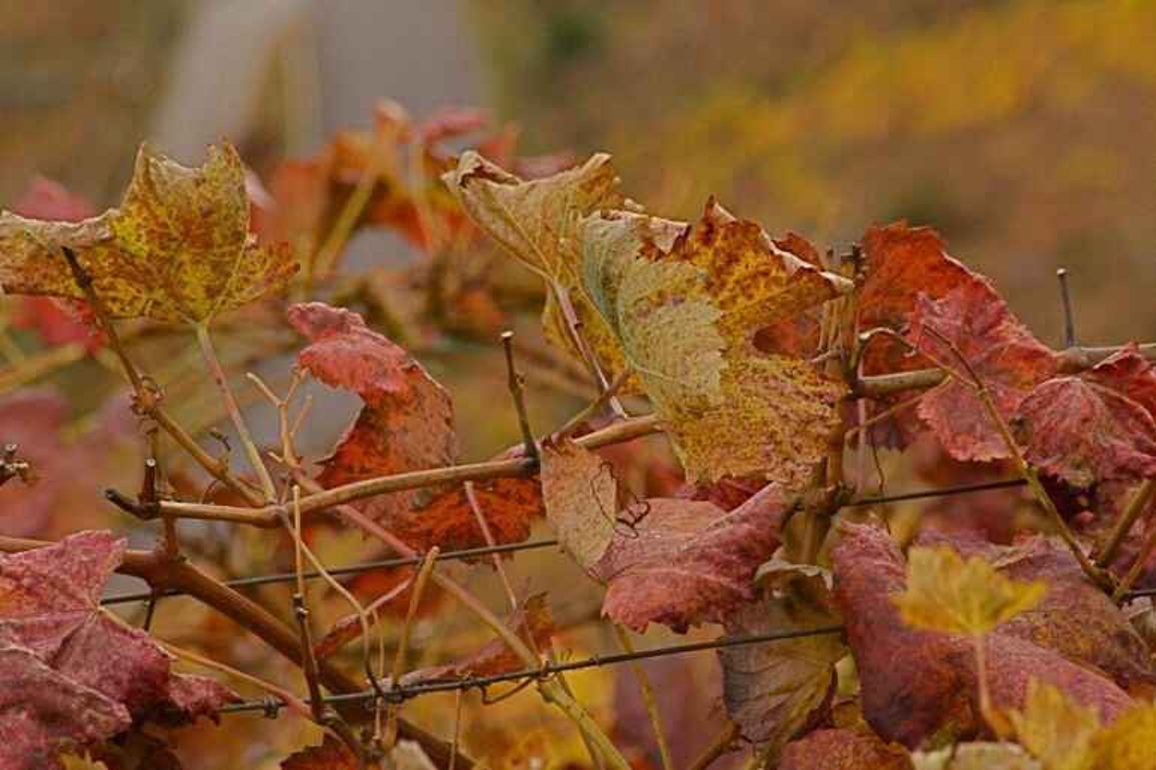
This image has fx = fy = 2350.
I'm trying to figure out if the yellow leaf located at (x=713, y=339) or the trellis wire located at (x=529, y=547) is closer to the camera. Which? yellow leaf
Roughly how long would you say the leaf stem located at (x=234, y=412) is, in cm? 7.9
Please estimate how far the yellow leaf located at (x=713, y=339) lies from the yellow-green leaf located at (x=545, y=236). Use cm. 11.6
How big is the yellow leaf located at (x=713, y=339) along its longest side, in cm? 11.9
